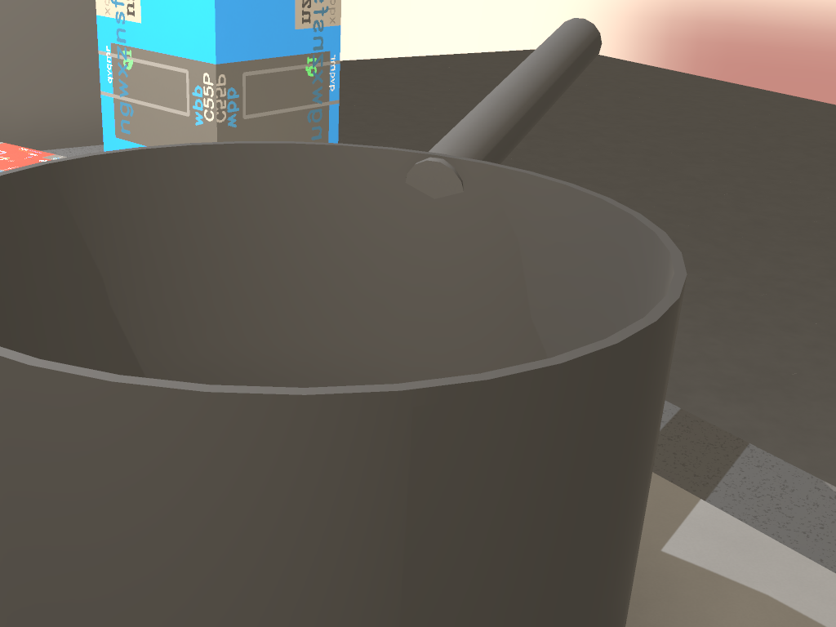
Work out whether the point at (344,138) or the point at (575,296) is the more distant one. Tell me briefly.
That would be the point at (344,138).
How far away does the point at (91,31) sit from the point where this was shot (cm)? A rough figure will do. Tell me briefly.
The camera is 83 cm from the point at (91,31).
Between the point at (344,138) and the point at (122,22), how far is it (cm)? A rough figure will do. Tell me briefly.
I'd say 357 cm.
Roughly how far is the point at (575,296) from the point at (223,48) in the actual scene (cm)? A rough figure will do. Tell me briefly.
Straight line: 17 cm.
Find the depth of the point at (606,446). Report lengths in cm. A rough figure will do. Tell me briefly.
Looks like 24 cm.
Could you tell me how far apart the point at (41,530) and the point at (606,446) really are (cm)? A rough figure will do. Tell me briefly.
The distance is about 12 cm.
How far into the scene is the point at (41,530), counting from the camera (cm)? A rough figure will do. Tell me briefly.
That's 22 cm.
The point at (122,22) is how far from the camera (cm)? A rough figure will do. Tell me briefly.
It's roughly 44 cm from the lens.
